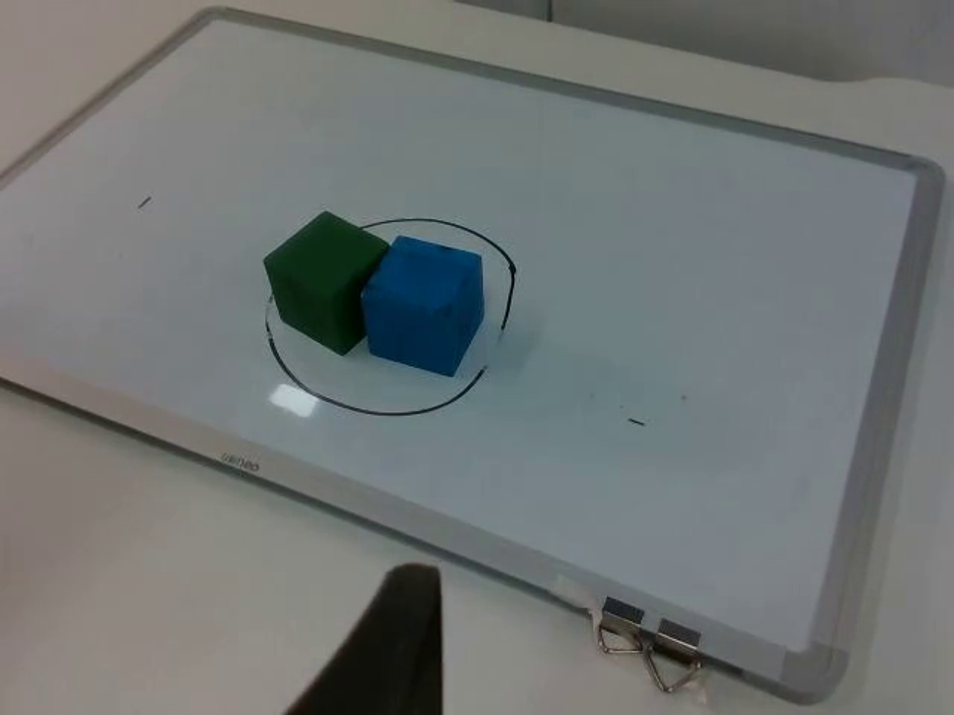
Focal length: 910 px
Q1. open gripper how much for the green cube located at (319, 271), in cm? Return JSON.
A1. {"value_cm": 5.4}

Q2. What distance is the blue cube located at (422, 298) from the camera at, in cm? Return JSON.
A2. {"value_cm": 45.4}

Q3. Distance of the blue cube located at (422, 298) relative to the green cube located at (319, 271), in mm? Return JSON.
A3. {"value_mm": 62}

